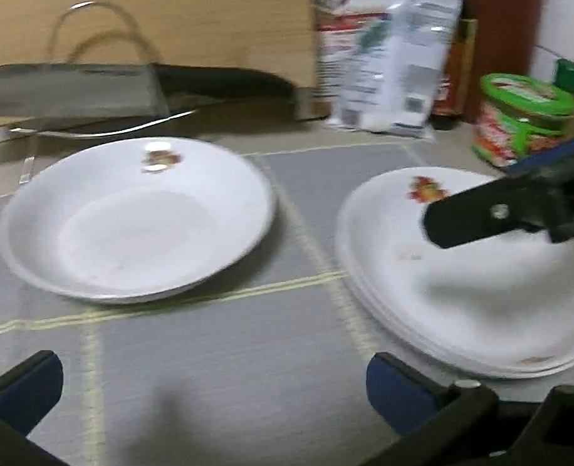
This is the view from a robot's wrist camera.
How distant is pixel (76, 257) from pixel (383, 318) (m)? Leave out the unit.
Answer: 0.200
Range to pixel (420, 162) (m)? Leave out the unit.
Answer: 0.428
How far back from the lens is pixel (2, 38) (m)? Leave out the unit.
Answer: 0.316
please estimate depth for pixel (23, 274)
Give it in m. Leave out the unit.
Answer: 0.239
